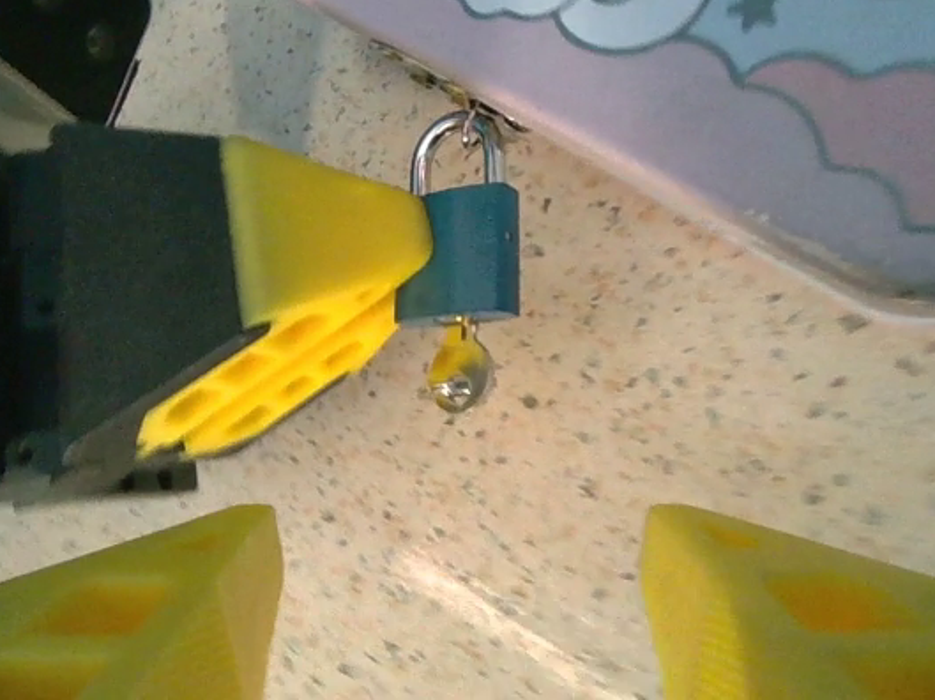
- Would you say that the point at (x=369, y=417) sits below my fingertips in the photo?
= no
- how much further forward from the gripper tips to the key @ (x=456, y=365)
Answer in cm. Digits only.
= 3.9
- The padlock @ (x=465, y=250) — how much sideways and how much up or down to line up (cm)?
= right 0.1 / up 2.1
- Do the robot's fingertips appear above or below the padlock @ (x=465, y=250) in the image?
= below
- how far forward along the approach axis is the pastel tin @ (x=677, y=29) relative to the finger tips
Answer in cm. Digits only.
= 1.9
